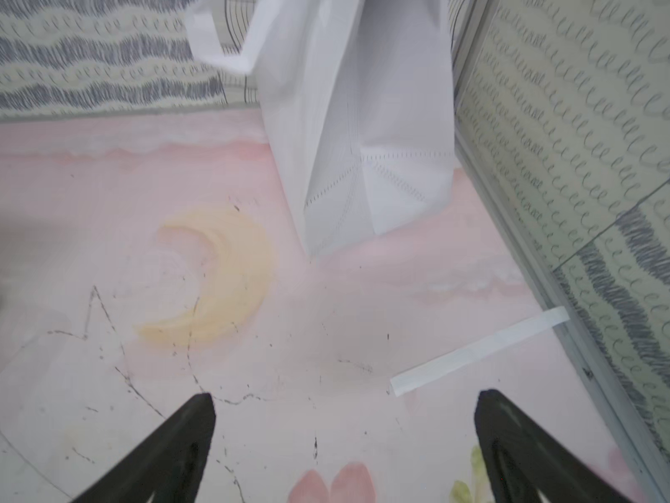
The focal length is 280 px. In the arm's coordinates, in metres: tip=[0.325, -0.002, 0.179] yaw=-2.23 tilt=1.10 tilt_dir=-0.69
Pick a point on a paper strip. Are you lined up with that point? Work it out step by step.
Paper strip: pixel (480, 350)
Going straight down, the gripper lands at: (331, 441)
Error right in the image ≈ 0.139 m
Error up in the image ≈ 0.069 m
Image right, in the arm's axes = (cos(yaw), sin(yaw)) = (cos(-2.23), sin(-2.23)) = (-0.612, -0.790)
Image up, in the arm's axes = (-sin(yaw), cos(yaw)) = (0.790, -0.612)
Move = error right × image right + error up × image up = 0.139 × (-0.612, -0.790) + 0.069 × (0.790, -0.612) = (-0.031, -0.152) m
Target = tip + move = (0.325, -0.002) + (-0.031, -0.152) = (0.294, -0.154) m
Length of the move = √((-0.031)² + (-0.152)²) = 0.155 m
Lined up (within 0.02 m)? 0.155 ≥ 0.02, so no
